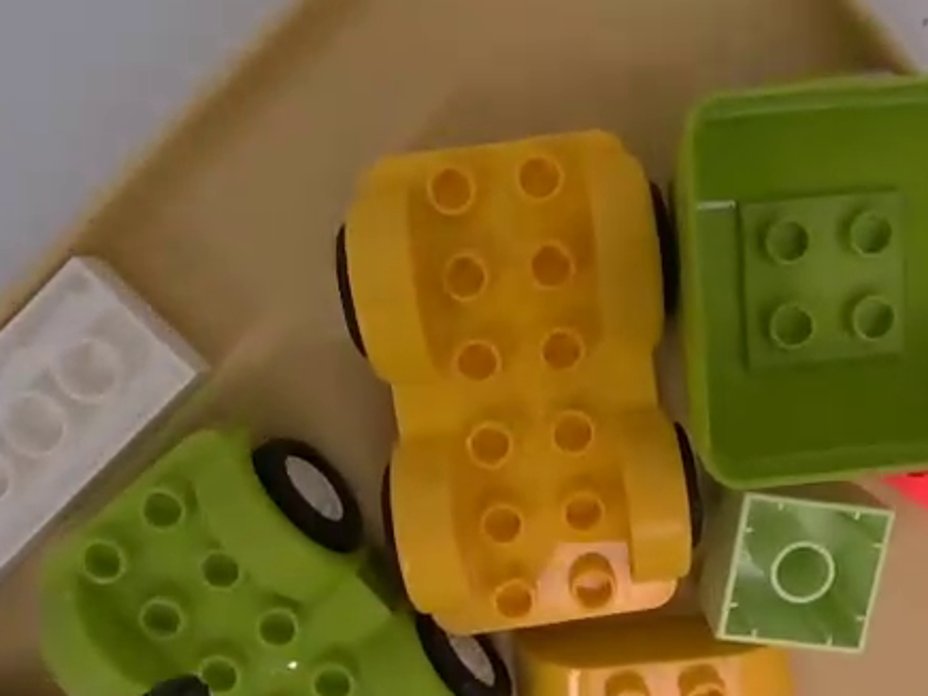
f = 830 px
The yellow block at column 501, row 258 measures 0.05 m across.
Taking its longest dimension, the yellow block at column 501, row 258 measures about 0.09 m.
The distance from the yellow block at column 501, row 258 to the white block at column 84, row 365 is 0.09 m.
To fit around the light green block at column 794, row 565, the fingers should spread 0.04 m.
From where the picture was taken, the light green block at column 794, row 565 is about 0.18 m away.
From the viewpoint of this photo, the yellow block at column 501, row 258 is 0.16 m away.
